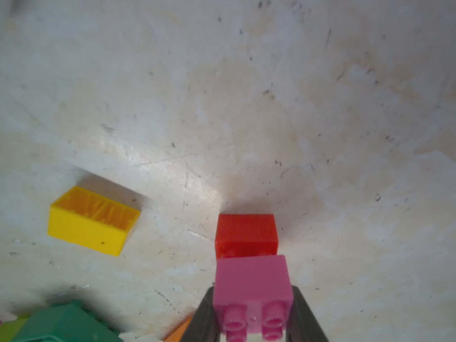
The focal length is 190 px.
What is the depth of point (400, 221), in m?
0.123
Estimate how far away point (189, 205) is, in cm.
10.8
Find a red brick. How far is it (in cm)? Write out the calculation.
Location: (245, 233)
Edge pixels: (215, 236), (276, 232)
Size in the image = √((276 − 215)² + (236 − 232)²) = 61 px
True size ≈ 3.2 cm
Depth = focal length × true size / size in the image = 190 × 3.2 / 61 = 10.0 cm
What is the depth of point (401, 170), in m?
0.103
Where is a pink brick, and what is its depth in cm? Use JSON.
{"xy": [251, 281], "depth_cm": 7.9}
